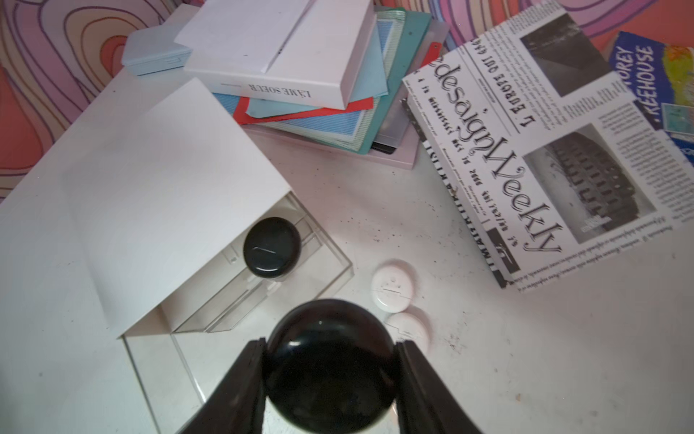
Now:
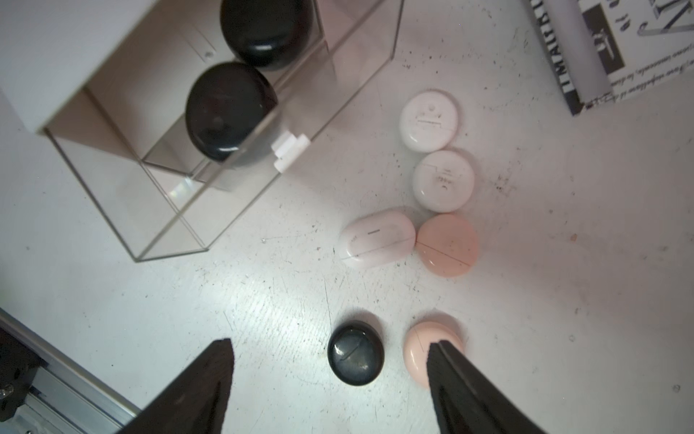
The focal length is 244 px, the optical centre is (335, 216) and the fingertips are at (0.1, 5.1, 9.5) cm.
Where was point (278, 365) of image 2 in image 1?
out of view
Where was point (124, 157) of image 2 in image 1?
[162, 334]
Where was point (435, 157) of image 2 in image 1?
[397, 320]
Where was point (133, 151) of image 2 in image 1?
[169, 328]
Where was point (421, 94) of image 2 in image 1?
[386, 267]
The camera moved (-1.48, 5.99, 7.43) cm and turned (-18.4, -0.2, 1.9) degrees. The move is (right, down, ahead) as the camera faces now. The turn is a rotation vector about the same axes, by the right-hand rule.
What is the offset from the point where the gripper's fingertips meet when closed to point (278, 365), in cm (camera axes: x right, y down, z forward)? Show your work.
Same point in image 1: out of view, so can't triangulate
Estimated depth ≈ 23.3 cm
Right of the camera ≈ -5.4 cm
Down from the camera ≈ 13.3 cm
From the fingertips = (right, down, depth) − fingertips = (-5.4, 13.3, 23.3) − (0.1, 5.1, 9.5) = (-5.5, 8.2, 13.8) cm
Would the fingertips close on that exact spot? no
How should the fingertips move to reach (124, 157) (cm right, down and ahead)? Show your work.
Same point in image 1: (162, 334)
Lens distortion: small, but non-square pixels can throw off triangulation
Estimated depth ≈ 14.2 cm
Right of the camera ≈ -12.4 cm
Down from the camera ≈ -3.2 cm
From the fingertips = (right, down, depth) − fingertips = (-12.4, -3.2, 14.2) − (0.1, 5.1, 9.5) = (-12.5, -8.3, 4.7) cm
Would the fingertips close on that exact spot? no
